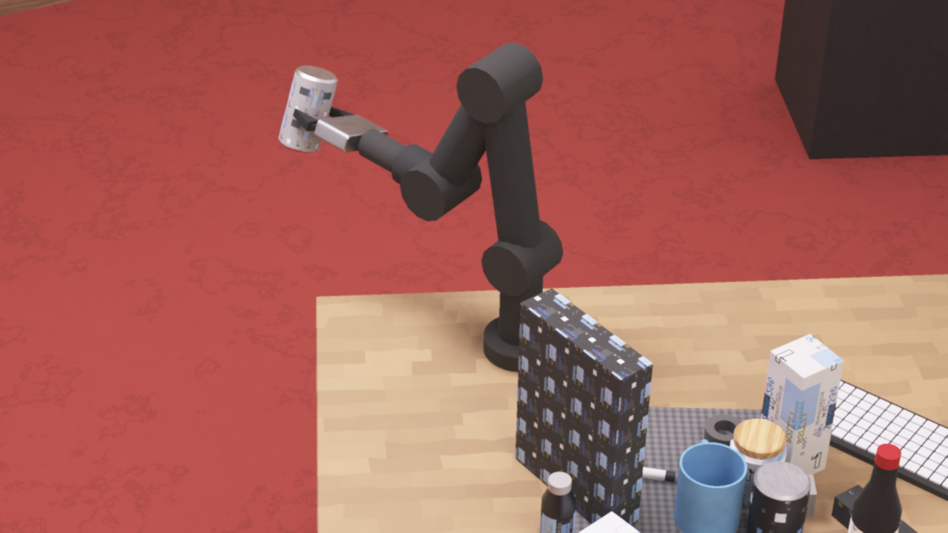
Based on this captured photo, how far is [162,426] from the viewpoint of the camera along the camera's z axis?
348.6 centimetres

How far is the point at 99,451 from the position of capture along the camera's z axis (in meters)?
3.42

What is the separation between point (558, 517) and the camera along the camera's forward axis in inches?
89.31

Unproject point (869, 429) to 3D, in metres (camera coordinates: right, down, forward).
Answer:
(0.564, 0.233, 2.498)

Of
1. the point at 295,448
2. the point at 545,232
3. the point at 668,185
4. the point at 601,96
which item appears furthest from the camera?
the point at 601,96

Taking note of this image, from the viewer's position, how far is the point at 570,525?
228.6 cm

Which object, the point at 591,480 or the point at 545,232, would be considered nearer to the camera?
the point at 591,480

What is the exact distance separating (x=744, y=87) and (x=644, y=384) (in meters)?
2.52

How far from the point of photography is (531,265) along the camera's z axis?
2.51 m

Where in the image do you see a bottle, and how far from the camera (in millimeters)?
(558,505), 2261 millimeters

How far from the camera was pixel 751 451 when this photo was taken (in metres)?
2.33

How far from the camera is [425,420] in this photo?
252.8cm

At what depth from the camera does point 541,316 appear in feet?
7.47

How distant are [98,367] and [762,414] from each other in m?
1.69

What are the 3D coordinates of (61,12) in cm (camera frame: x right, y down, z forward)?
(-115.5, -70.9, 489.1)

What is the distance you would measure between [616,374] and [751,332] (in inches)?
22.90

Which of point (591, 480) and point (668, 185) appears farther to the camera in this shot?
point (668, 185)

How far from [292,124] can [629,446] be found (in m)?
0.78
